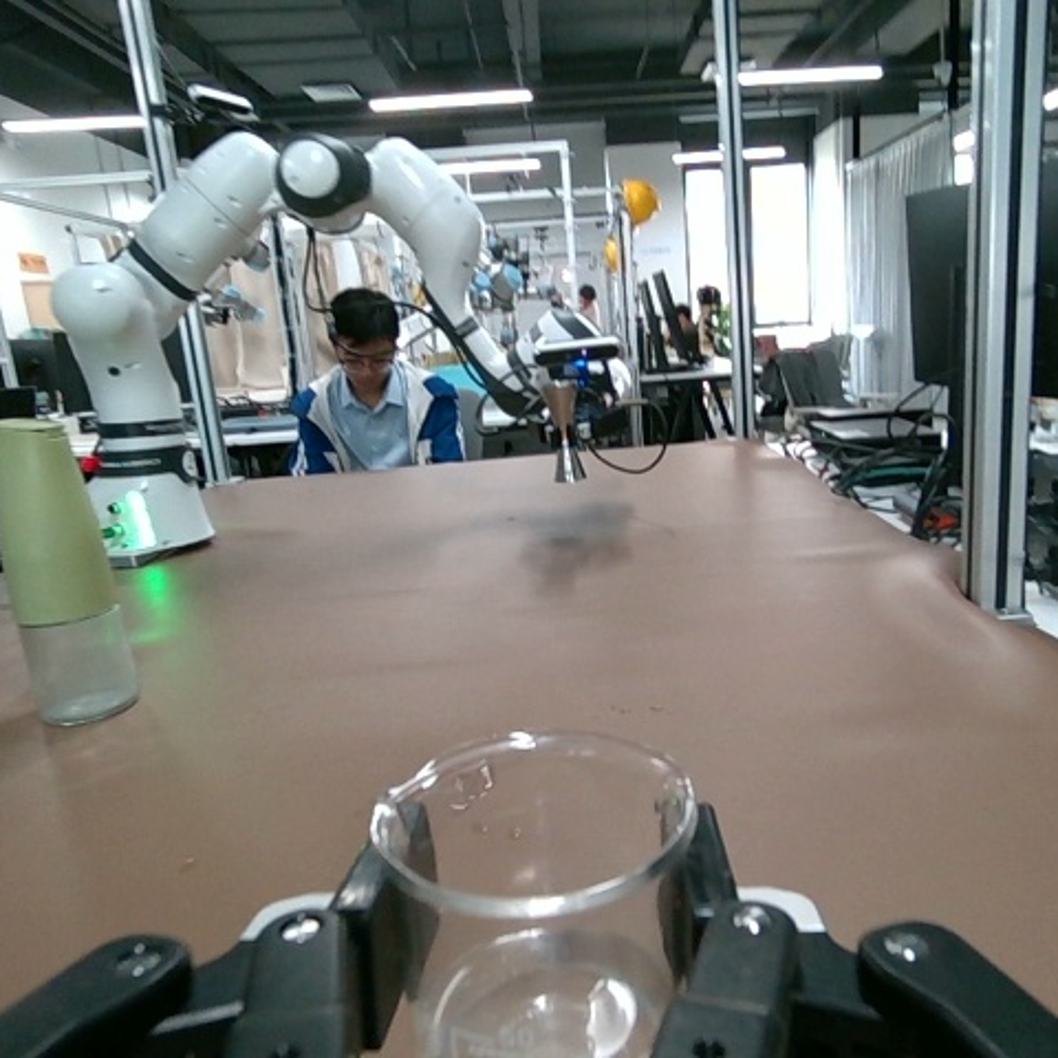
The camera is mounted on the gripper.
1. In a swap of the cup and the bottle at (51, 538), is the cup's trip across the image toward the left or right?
Left
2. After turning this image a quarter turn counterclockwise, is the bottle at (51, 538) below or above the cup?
Below
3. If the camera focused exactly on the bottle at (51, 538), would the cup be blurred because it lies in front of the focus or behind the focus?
In front of the focus
